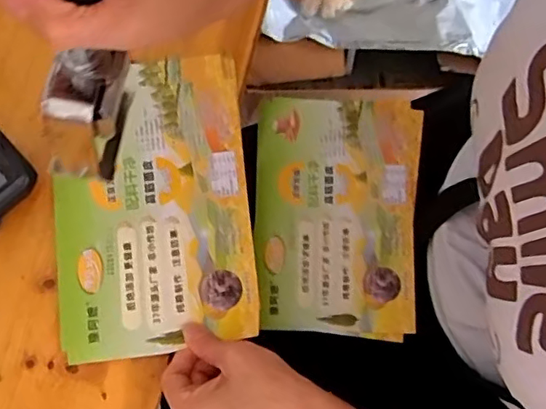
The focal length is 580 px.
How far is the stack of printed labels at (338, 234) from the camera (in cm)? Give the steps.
Opposite edges: (338, 101), (338, 334)
Real span ~ 21.0 cm
Span in pixels = 334 - 101 = 233 px
Depth = focal length * real span / span in pixels = 580 * 21.0 / 233 = 52.3 cm
